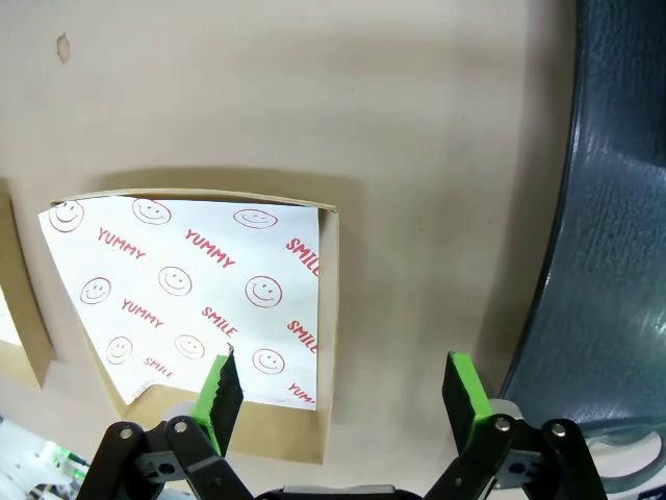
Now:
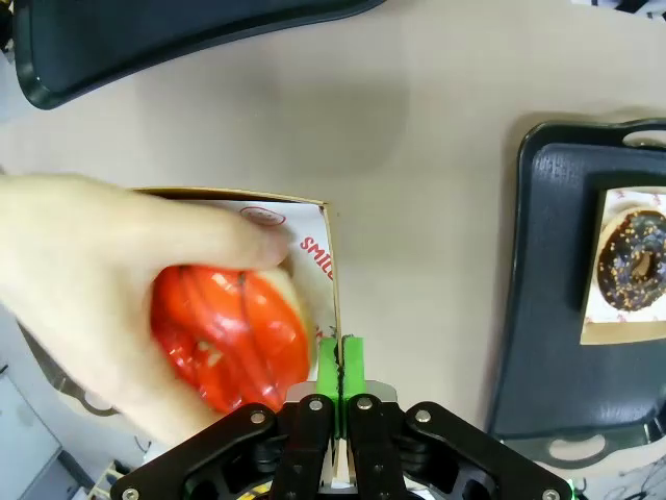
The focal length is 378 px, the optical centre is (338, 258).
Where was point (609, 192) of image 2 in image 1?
out of view
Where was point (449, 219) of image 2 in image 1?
out of view
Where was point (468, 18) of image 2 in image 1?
out of view
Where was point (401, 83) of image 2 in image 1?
out of view
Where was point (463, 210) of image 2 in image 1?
out of view
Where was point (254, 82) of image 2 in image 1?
out of view
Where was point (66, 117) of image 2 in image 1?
out of view
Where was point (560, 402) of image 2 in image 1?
[624, 368]
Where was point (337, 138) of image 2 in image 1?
out of view
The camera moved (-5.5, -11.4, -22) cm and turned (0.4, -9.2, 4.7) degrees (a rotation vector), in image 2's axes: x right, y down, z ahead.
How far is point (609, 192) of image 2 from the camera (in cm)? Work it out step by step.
Same point in image 1: out of view, so can't triangulate
Estimated depth ≈ 23.2 cm
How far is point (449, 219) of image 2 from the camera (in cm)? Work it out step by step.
Same point in image 1: out of view, so can't triangulate
Estimated depth ≈ 30.7 cm
